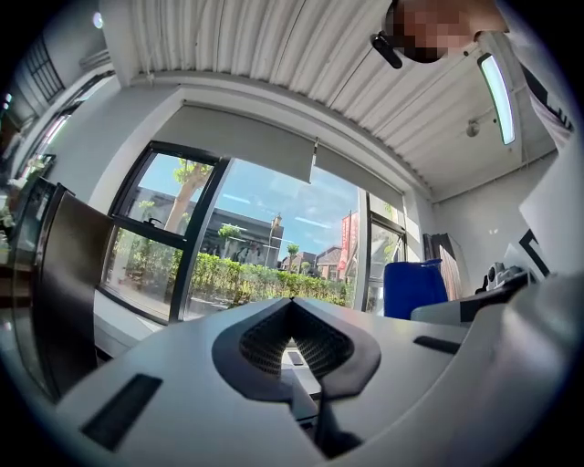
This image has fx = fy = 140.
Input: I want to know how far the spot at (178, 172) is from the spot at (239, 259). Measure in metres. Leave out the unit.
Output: 1.02
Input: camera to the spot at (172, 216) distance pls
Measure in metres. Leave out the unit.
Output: 0.96
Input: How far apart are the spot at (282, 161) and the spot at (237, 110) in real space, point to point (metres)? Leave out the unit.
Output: 0.89
